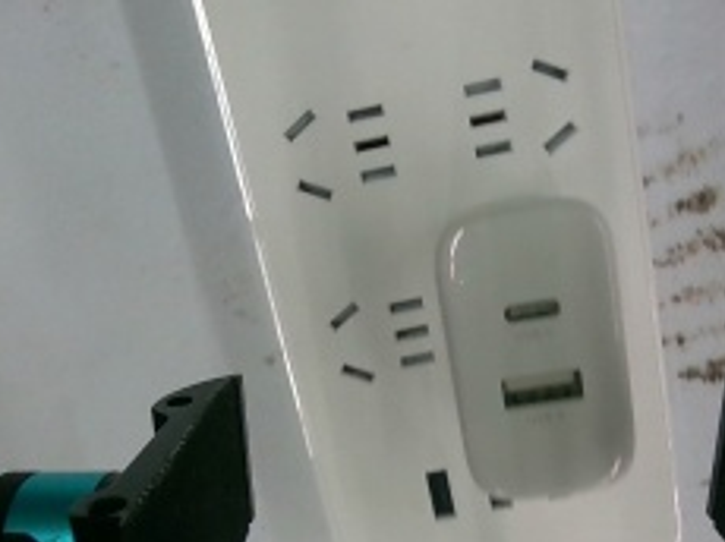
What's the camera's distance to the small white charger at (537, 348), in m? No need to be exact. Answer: 0.16 m.
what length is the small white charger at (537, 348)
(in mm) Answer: 70 mm.
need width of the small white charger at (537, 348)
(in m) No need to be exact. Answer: 0.04 m.
